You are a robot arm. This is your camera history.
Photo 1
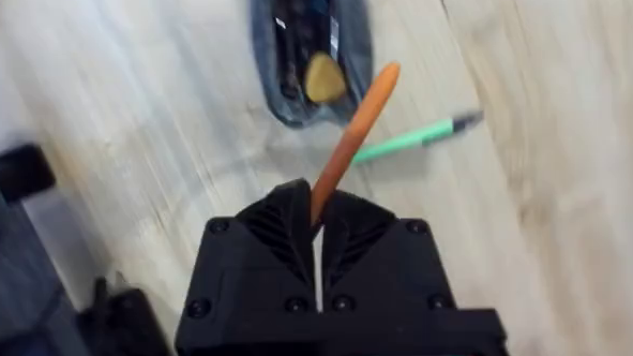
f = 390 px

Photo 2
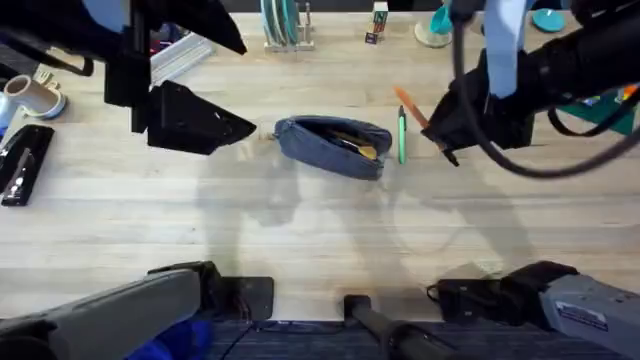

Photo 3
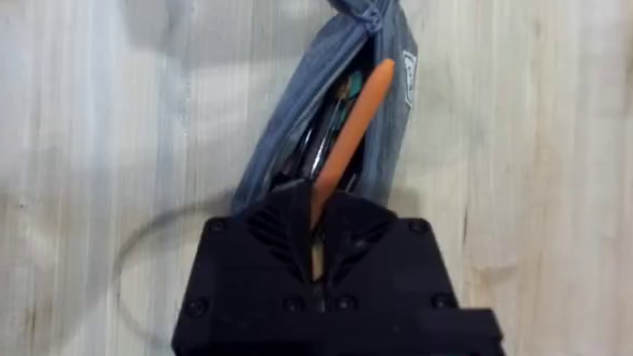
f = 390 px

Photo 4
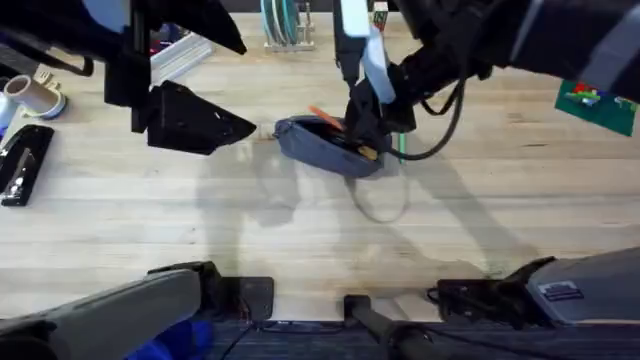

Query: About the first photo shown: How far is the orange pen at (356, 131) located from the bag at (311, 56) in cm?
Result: Somewhere around 17.5 cm.
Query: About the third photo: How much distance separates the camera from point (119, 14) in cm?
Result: Roughly 30.0 cm from the viewpoint.
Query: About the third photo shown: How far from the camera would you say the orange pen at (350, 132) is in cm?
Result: The depth is 19.4 cm.
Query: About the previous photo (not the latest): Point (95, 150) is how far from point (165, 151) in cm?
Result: It comes to 5.2 cm.
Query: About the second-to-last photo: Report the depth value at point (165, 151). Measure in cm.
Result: It's about 30.4 cm away.
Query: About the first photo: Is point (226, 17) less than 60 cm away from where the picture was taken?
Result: Yep.
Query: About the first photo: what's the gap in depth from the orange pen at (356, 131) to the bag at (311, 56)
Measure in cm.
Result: That's about 15.1 cm.
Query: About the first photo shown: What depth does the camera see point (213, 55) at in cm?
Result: Close to 36.7 cm.
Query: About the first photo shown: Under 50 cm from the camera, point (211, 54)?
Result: Yep.
